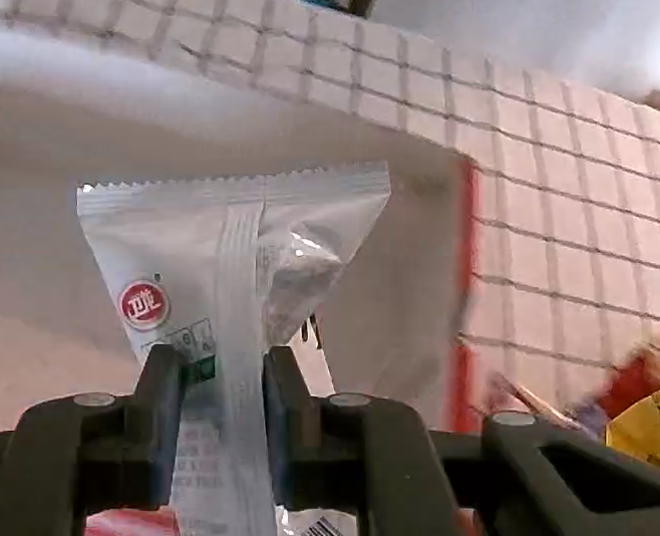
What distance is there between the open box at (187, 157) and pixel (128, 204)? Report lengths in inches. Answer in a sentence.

The distance of the open box at (187, 157) from pixel (128, 204) is about 11 inches.

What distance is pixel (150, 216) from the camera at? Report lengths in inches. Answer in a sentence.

From the viewpoint of this photo, pixel (150, 216) is 5 inches away.

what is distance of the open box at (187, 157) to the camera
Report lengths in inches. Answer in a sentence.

The open box at (187, 157) appears at a camera distance of 16 inches.

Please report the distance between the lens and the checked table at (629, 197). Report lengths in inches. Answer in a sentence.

Relative to the camera, the checked table at (629, 197) sits at a depth of 22 inches.

